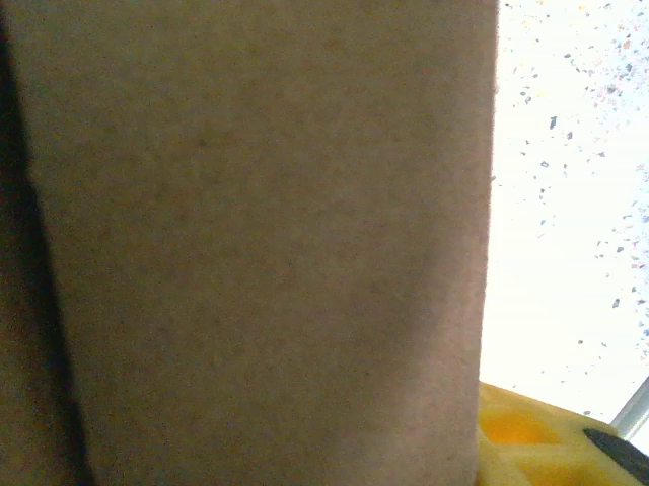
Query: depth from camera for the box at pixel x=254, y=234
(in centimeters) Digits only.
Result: 4.7
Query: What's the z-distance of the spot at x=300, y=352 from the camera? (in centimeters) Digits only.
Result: 4.9
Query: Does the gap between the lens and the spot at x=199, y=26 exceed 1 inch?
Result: Yep
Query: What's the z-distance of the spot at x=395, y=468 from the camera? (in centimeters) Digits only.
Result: 5.4
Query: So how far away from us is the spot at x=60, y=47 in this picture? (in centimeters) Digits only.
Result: 4.1
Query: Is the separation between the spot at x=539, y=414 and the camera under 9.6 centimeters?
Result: Yep
